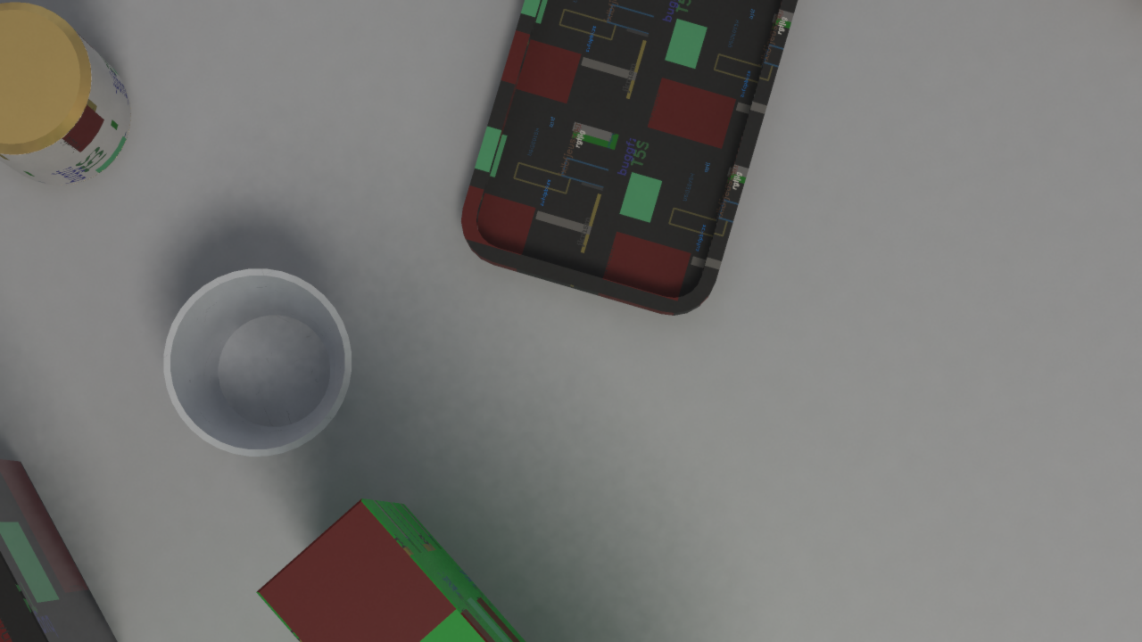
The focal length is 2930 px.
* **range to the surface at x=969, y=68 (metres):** 1.4
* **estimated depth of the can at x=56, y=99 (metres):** 1.3
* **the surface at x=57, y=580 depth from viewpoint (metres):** 1.3
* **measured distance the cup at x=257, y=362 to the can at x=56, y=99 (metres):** 0.2
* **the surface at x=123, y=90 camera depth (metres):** 1.4
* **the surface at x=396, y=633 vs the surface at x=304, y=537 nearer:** surface at x=396, y=633
